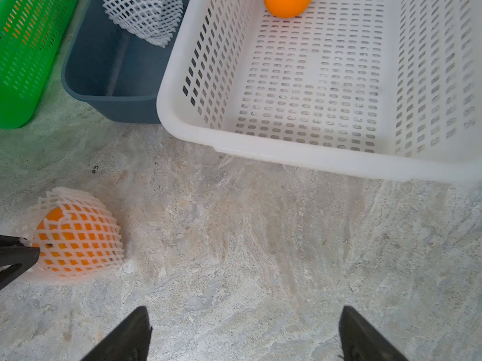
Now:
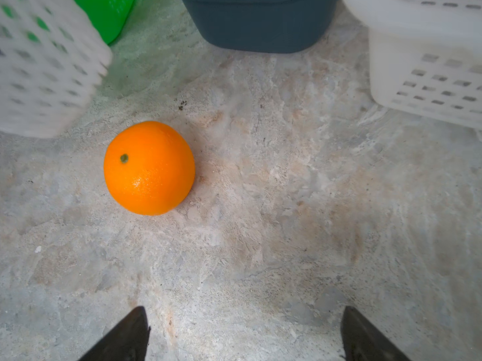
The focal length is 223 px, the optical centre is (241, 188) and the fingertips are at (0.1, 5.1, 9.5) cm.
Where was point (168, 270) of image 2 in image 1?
[96, 301]
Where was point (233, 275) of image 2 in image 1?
[146, 290]
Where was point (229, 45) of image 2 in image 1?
[126, 122]
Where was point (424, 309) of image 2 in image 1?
[264, 278]
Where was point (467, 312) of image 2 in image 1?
[286, 273]
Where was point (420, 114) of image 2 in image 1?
[251, 158]
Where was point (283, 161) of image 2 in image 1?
[174, 200]
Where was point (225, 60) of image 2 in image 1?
[126, 130]
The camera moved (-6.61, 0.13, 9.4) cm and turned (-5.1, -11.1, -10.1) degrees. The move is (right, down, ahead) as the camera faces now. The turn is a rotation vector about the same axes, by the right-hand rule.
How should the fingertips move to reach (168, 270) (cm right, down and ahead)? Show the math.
Match in image 1: (96, 301)
Lens distortion: small
Without the rotation = (96, 301) rotated by (5.1, 11.1, 10.1) degrees = (142, 248)
Parallax in x = 142 − 168 = -26 px
Pixels from centre = 142 − 241 = -99 px
Depth = (focal length × move right − pixels from centre × move ahead) ÷ parallax = (223 × (-6.61) − (-99) × 9.4) ÷ (-26) = (-1474.03 − (-930.6)) ÷ (-26) = -543.43 ÷ (-26) = 20.9 cm
Right of the camera ≈ -6.8 cm
Down from the camera ≈ 7.2 cm
Offset = (right, down, depth) − fingertips = (-6.8, 7.2, 20.9) − (0.1, 5.1, 9.5) = (-6.9, 2.1, 11.4) cm
Between the fingers? no
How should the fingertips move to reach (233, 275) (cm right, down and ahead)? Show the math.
Match in image 1: (146, 290)
Lens distortion: small
Without the rotation = (146, 290) rotated by (5.1, 11.1, 10.1) degrees = (183, 249)
Parallax in x = 183 − 233 = -50 px
Pixels from centre = 183 − 241 = -58 px
Depth = (focal length × move right − pixels from centre × move ahead) ÷ parallax = (223 × (-6.61) − (-58) × 9.4) ÷ (-50) = (-1474.03 − (-545.2)) ÷ (-50) = -928.83 ÷ (-50) = 18.6 cm
Right of the camera ≈ -0.6 cm
Down from the camera ≈ 6.7 cm
Offset = (right, down, depth) − fingertips = (-0.6, 6.7, 18.6) − (0.1, 5.1, 9.5) = (-0.7, 1.6, 9.1) cm
Between the fingers? no
